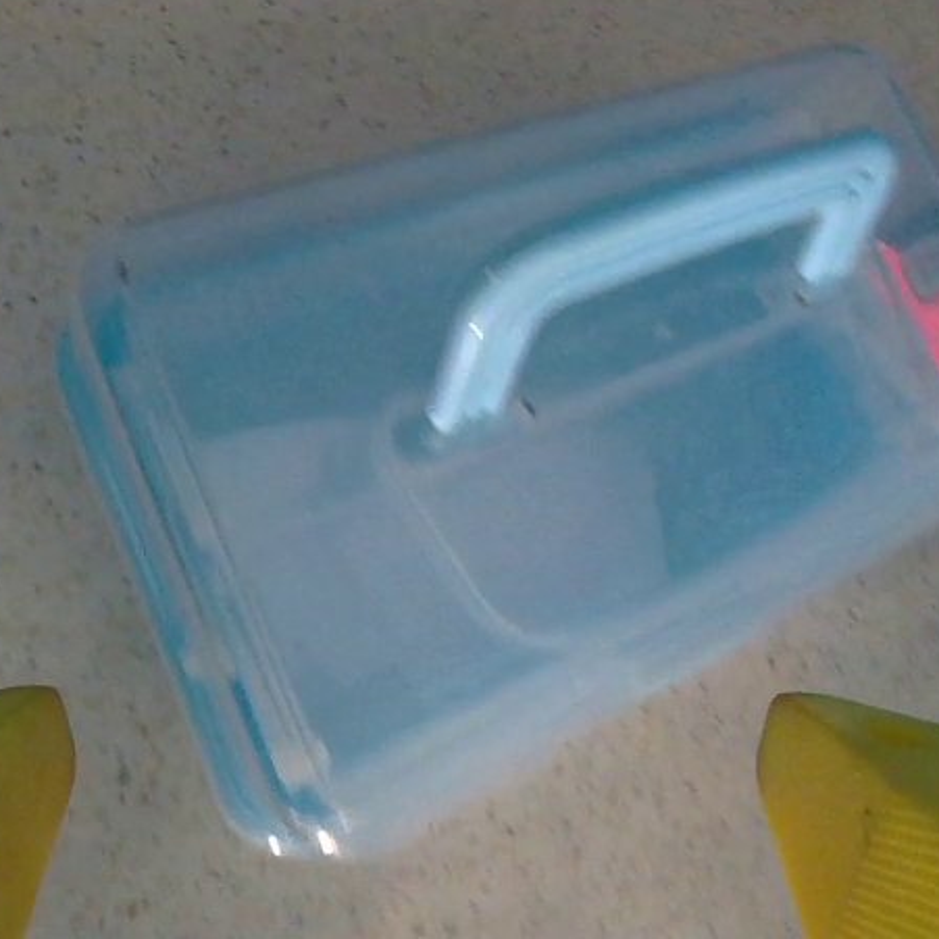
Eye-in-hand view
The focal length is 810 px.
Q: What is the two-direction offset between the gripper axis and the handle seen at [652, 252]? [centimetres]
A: 4.7 centimeters to the right and 3.2 centimeters up in the gripper frame.
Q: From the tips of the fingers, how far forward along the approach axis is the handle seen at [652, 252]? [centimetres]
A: Estimated 9.5 centimeters.
